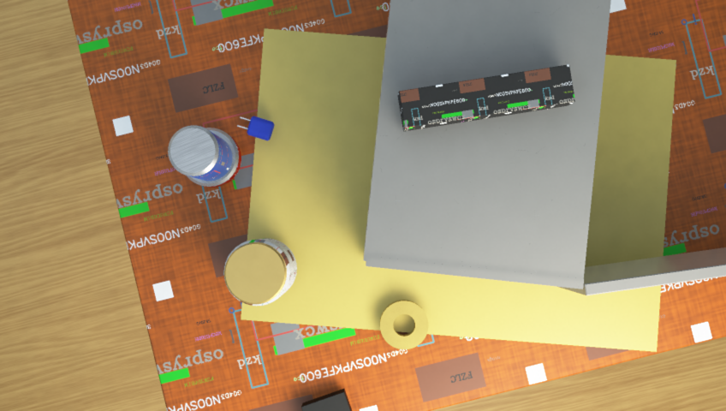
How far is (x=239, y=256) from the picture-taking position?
3.594 ft

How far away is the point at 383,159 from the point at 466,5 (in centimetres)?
20.9

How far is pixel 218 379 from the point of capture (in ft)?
4.045

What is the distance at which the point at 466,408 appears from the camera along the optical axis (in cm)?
217.1

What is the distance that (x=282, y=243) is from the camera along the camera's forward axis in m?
1.210

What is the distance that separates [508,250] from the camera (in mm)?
996

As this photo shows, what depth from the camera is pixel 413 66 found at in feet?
3.287

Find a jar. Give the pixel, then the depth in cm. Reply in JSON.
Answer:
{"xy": [259, 271], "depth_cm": 109.5}

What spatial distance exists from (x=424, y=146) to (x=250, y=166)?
1.115ft

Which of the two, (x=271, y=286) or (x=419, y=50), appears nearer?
(x=419, y=50)

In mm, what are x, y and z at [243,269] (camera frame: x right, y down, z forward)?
(-155, 83, 1095)

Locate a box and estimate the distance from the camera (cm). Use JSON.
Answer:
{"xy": [486, 98], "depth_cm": 96.4}

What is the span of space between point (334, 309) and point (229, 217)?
0.673 feet

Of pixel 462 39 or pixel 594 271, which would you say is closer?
pixel 462 39

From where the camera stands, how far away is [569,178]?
99.8 cm

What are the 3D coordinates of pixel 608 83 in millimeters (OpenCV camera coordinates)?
(362, -180, 1242)

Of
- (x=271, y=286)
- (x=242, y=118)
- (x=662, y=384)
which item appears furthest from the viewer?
(x=662, y=384)

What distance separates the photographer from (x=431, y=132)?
1.000m

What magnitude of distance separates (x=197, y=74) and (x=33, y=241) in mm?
1155
